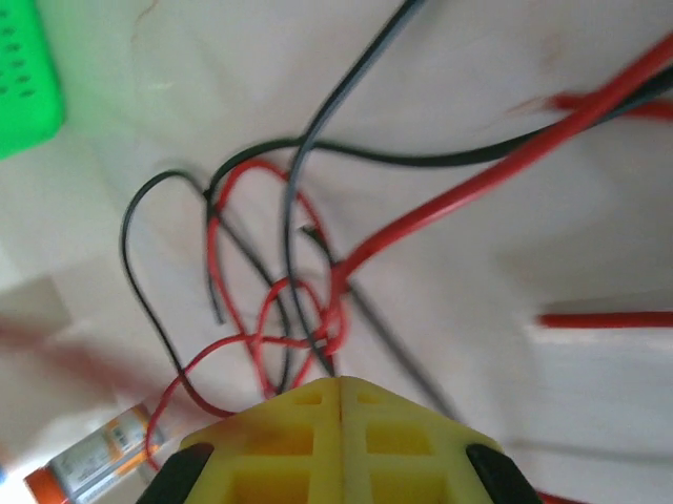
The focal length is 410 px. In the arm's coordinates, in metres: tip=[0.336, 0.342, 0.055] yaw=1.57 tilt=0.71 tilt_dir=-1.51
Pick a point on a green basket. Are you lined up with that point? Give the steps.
Green basket: at (32, 100)
Going straight down, the gripper lands at: (429, 318)
Error right in the image ≈ -0.229 m
Error up in the image ≈ 0.041 m
Image right, in the arm's axes = (cos(yaw), sin(yaw)) = (cos(1.57), sin(1.57)) = (0.001, 1.000)
Image up, in the arm's axes = (-sin(yaw), cos(yaw)) = (-1.000, 0.001)
Move = error right · image right + error up · image up = -0.229 · (0.001, 1.000) + 0.041 · (-1.000, 0.001) = (-0.041, -0.229) m
Target = tip + move = (0.336, 0.342) + (-0.041, -0.229) = (0.295, 0.113) m
Distance to move = √((-0.041)² + (-0.229)²) = 0.233 m
Lined up (within 0.02 m)? 0.233 ≥ 0.02, so no
